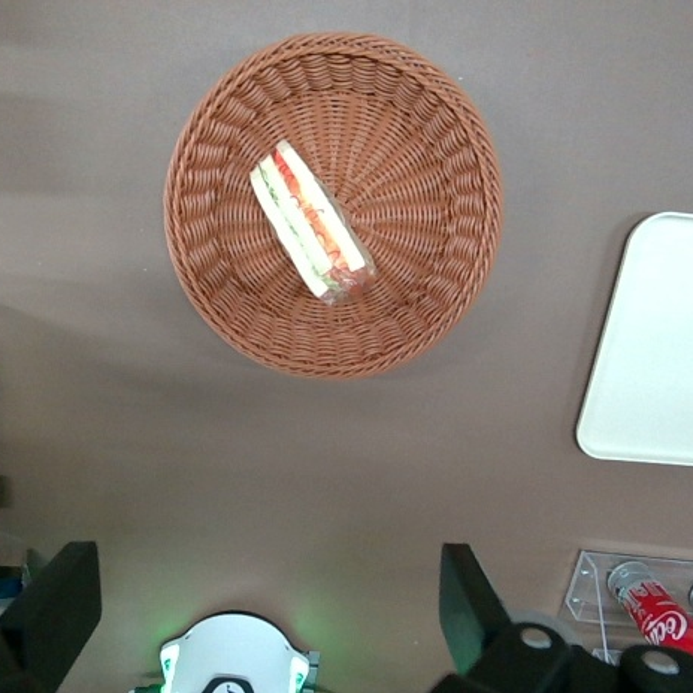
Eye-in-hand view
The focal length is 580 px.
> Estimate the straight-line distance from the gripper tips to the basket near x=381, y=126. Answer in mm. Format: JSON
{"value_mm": 449}
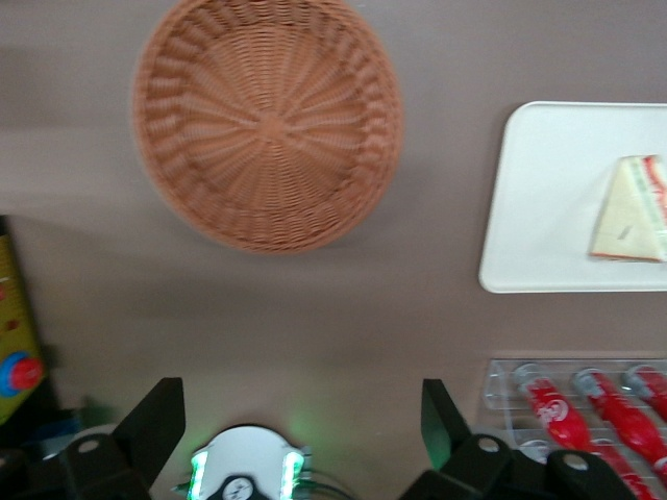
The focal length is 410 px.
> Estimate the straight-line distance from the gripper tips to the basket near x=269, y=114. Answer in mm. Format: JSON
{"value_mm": 390}
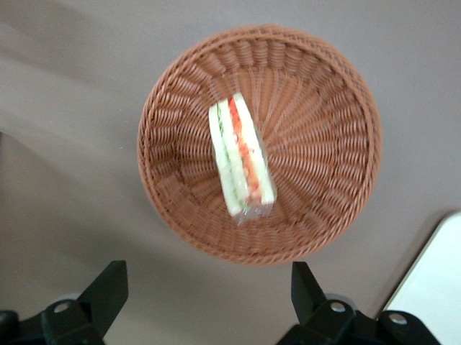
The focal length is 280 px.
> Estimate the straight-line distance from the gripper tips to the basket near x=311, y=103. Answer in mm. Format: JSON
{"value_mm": 271}
